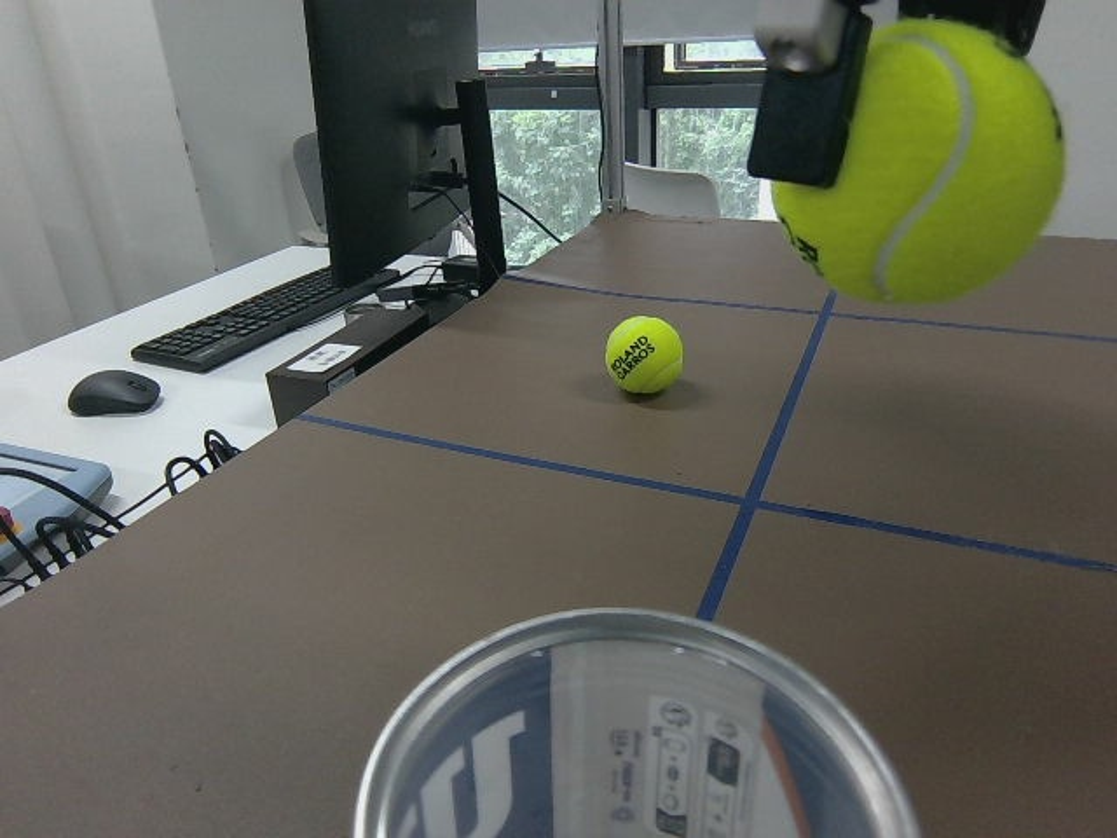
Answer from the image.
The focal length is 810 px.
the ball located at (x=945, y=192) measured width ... 0.060m
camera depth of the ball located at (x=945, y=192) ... 0.207m
